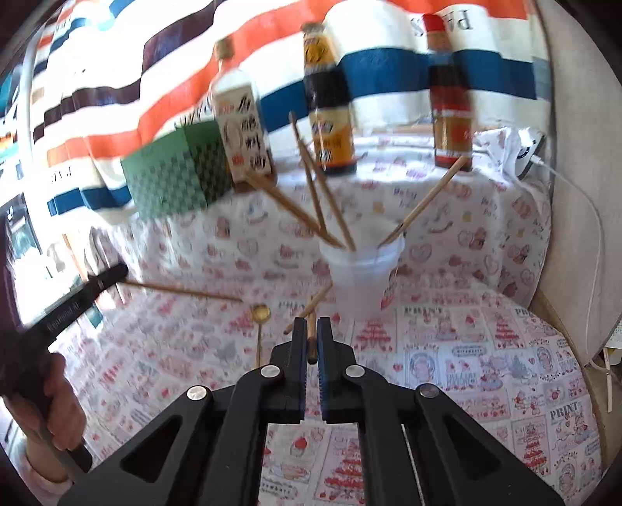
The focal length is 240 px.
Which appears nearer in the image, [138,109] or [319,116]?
[319,116]

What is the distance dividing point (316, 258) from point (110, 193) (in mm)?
491

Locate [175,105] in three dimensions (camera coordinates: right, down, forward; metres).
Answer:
(-0.265, -0.304, 0.333)

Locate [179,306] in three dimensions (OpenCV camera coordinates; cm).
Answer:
(-23.2, 7.7, 37.0)

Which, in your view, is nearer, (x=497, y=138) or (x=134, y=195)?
(x=497, y=138)

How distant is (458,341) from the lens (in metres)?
0.23

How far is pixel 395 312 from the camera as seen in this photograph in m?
0.29

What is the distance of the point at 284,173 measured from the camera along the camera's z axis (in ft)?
1.32

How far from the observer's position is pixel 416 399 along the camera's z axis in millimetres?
61

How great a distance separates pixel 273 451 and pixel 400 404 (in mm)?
169

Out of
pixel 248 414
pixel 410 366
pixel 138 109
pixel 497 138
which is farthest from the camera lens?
pixel 138 109

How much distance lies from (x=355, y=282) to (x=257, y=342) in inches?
5.61

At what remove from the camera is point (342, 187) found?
0.984ft

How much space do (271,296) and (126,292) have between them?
1.520ft

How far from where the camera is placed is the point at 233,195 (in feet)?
1.14

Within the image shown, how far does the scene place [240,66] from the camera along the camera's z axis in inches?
10.60

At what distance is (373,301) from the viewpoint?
26.8cm
